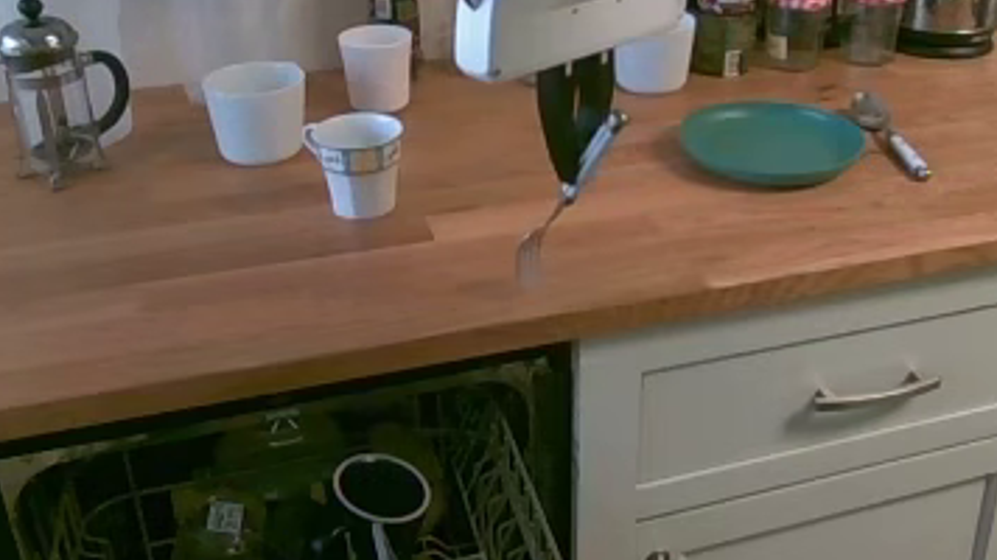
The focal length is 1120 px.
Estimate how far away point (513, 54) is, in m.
0.732
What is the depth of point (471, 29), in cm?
72.1
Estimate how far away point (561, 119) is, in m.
0.802
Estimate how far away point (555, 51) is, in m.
0.758
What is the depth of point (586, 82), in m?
0.812
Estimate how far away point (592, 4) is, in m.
0.769
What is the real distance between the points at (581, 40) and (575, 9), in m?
0.024
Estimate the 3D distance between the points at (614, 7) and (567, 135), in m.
0.098
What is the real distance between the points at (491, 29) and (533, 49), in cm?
4.1
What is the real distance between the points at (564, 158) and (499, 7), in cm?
15.2
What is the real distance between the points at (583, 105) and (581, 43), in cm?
6.3
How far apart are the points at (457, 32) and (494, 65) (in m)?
0.035
